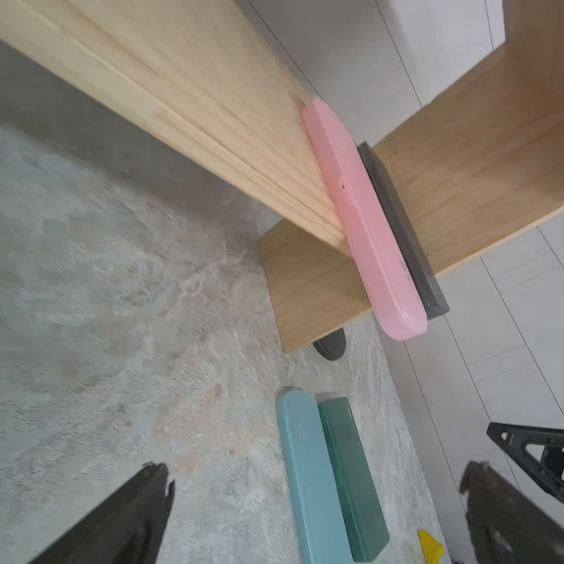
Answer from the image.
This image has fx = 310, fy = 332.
Q: what in-plane offset gets the end effector aligned with the green case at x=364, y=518 in the wrist cam view
(in centimeters)
A: 6.3 right / 35.9 down
Q: Along the viewing direction, how far away is the green case? (in centimeters) Digits only.
A: 43.0
